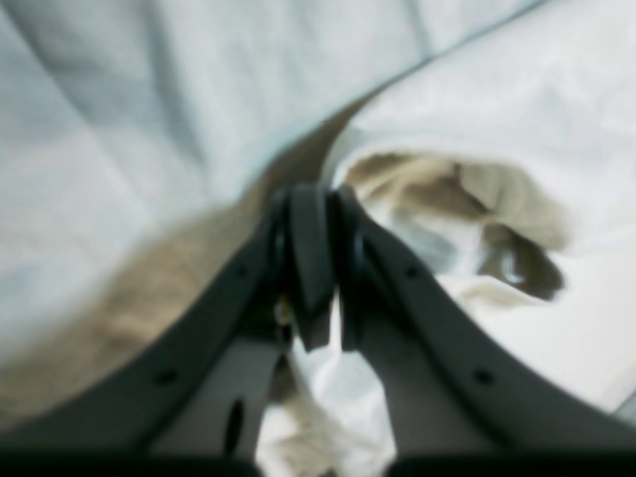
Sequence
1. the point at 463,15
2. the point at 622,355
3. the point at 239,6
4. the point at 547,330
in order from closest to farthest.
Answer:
the point at 239,6 → the point at 463,15 → the point at 547,330 → the point at 622,355

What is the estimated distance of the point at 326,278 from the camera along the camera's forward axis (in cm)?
9.6

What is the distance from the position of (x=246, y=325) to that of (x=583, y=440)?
54 mm

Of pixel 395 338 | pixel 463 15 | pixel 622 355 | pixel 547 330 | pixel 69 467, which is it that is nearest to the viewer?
pixel 69 467

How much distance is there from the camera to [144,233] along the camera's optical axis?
11.6 centimetres

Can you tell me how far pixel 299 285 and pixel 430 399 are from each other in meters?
0.04

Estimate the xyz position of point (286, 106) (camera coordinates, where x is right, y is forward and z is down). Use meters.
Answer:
(-0.010, 0.124, -0.042)

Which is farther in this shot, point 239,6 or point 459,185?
point 459,185

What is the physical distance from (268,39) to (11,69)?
0.206 ft

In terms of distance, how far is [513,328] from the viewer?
0.796 ft

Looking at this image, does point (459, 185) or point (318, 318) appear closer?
point (318, 318)

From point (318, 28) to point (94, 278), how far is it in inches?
3.94

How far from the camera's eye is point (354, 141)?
133mm

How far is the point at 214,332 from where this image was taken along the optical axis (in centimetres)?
6.8

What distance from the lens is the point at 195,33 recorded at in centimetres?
10.4

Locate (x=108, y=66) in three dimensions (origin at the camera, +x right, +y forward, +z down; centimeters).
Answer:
(-5.0, 9.6, -4.1)

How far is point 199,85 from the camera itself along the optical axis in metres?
0.11

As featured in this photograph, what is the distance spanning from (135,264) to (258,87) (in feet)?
0.21

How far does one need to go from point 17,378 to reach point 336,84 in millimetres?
133

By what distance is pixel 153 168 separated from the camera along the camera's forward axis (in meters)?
0.11

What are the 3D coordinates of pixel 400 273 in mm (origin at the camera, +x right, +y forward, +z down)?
(18, 83, 7)

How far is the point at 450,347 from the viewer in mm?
63

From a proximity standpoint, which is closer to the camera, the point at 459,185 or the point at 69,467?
the point at 69,467
